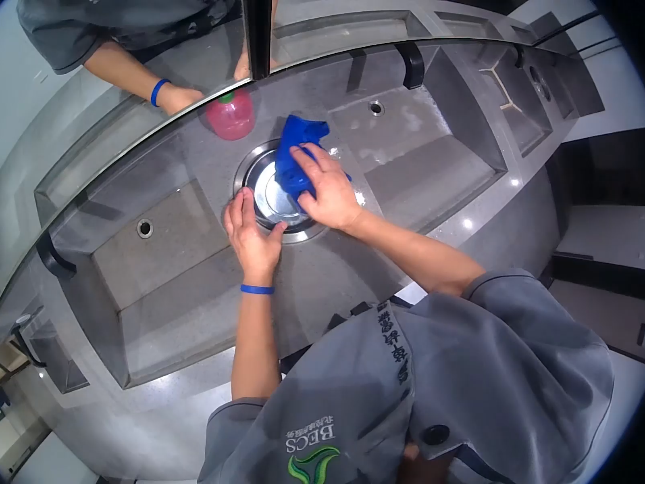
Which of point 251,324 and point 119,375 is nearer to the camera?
point 251,324

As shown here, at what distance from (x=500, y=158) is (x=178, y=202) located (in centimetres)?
97.2

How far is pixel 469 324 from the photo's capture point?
19.5 cm

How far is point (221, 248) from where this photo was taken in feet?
2.083

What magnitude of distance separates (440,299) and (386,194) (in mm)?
415

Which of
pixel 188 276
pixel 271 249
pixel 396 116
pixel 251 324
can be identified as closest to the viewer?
pixel 251 324

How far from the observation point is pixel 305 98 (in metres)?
0.464

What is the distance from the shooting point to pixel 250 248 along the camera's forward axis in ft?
1.294

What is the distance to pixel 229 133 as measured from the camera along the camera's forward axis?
41.3 centimetres

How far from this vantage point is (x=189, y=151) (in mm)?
418

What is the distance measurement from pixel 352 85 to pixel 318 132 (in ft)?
0.901

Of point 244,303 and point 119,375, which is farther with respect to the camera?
point 119,375

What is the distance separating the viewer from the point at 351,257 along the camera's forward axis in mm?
496

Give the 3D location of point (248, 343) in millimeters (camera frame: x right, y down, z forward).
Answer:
(-113, 160, 353)

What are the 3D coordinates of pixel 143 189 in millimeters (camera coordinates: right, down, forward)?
(-426, -128, 471)

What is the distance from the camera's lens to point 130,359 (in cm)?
48.9

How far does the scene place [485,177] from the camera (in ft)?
2.120

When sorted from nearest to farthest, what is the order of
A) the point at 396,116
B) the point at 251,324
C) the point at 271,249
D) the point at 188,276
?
1. the point at 251,324
2. the point at 271,249
3. the point at 188,276
4. the point at 396,116

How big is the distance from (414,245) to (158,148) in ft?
1.688

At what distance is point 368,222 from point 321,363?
227 mm

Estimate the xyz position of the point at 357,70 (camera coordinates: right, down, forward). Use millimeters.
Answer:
(102, -440, 524)

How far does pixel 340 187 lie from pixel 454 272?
225 mm

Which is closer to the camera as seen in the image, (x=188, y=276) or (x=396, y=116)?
(x=188, y=276)
